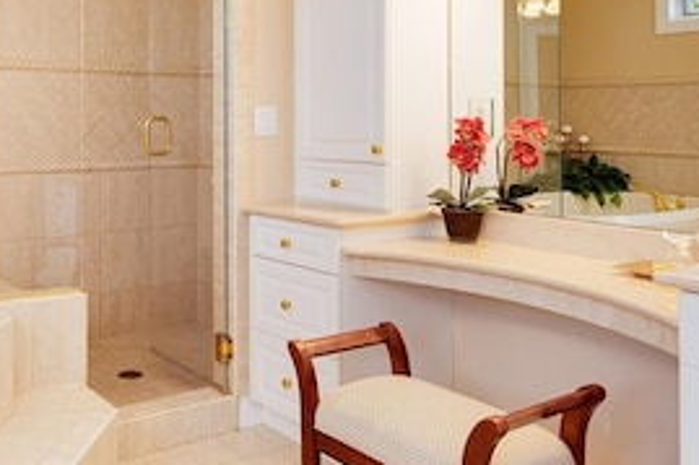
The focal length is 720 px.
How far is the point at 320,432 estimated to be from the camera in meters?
2.06

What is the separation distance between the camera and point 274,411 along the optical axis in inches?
111

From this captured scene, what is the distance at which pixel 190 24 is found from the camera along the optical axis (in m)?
2.85

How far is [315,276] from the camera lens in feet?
8.45

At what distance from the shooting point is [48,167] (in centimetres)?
274

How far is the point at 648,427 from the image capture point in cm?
242

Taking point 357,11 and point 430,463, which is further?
point 357,11

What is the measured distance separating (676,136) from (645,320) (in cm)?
65

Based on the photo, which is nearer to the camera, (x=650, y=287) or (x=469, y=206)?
(x=650, y=287)

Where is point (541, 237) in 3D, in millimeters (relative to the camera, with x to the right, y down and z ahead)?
(597, -4, 2628)

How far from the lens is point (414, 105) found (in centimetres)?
267

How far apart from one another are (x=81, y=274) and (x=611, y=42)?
2028mm

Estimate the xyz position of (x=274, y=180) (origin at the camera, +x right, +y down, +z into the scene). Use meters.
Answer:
(-0.31, -0.21, 2.91)

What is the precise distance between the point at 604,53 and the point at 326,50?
0.93m

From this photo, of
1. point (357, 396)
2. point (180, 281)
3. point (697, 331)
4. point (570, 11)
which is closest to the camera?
point (697, 331)

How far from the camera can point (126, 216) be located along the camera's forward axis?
9.96 ft

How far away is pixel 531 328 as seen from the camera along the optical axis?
2665 millimetres

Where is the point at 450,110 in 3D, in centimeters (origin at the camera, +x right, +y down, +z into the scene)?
(35, -46, 279)

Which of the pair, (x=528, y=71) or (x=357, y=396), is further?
(x=528, y=71)

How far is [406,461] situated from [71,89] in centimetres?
192

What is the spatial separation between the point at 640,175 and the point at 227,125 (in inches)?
53.6

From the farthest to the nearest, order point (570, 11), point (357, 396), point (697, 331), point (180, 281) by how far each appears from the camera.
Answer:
point (180, 281) → point (570, 11) → point (357, 396) → point (697, 331)

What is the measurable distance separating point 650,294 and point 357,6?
1.32 m
